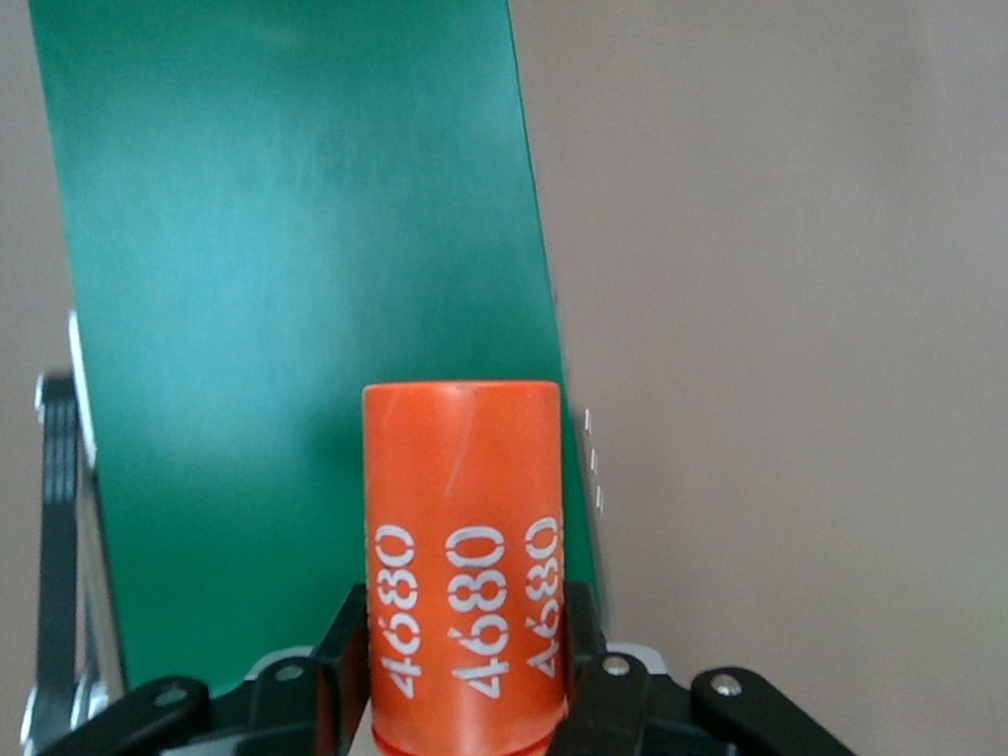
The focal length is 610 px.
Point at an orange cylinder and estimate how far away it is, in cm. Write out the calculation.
Position in the image: (460, 555)
Edges: (367, 572), (562, 566)
Size in pixels = √((562 - 367)² + (572 - 566)²) = 195 px
Physical size ≈ 4.4 cm
Depth = focal length × physical size / size in pixels = 610 × 4.4 / 195 = 13.8 cm
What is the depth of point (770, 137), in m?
0.315
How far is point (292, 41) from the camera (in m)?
0.199
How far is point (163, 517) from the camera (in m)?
0.188
